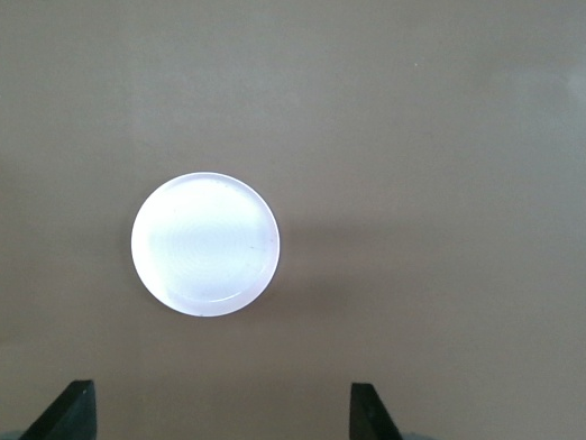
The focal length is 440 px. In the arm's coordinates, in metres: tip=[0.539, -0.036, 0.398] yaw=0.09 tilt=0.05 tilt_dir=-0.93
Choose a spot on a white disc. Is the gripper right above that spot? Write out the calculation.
White disc: at (204, 232)
Going straight down, the gripper lands at: (236, 232)
Gap right in the picture: about -0.040 m
Gap up in the picture: about 0.001 m
Picture right, in the arm's axes = (cos(yaw), sin(yaw)) = (cos(0.09), sin(0.09)) = (0.996, 0.090)
Picture up, in the arm's axes = (-sin(yaw), cos(yaw)) = (-0.090, 0.996)
Move = gap right * picture right + gap up * picture up = -0.040 * (0.996, 0.090) + 0.001 * (-0.090, 0.996) = (-0.040, -0.003) m
Goal = tip + move = (0.539, -0.036) + (-0.040, -0.003) = (0.499, -0.039) m
Distance to move = sqrt((-0.040)^2 + (-0.003)^2) = 0.040 m
Lined up (within 0.02 m)? 0.040 >= 0.02, so no
